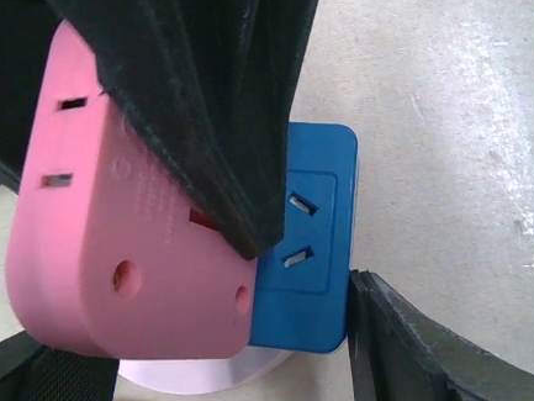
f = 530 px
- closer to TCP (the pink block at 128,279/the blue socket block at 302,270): The blue socket block
